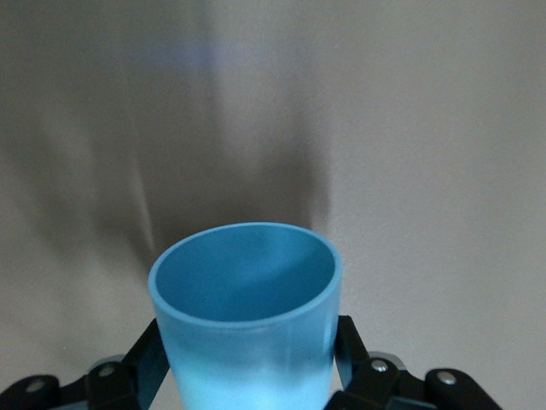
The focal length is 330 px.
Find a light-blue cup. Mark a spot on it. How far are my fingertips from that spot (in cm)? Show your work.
Where the fingertips would meet: at (253, 326), depth ≈ 16.4 cm
Light-blue cup: at (245, 294), depth ≈ 16.3 cm
Ahead = object depth - fingertip depth = 16.3 - 16.4 = -0.1 cm
Right of the fingertips ≈ -0.4 cm
Down from the fingertips ≈ -1.6 cm
Distance = √(ahead² + right² + down²) = √((-0.1)² + (-0.4)² + (-1.6)²) = 1.7 cm
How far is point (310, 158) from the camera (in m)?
0.169
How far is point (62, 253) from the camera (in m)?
0.167
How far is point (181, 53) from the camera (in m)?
0.149
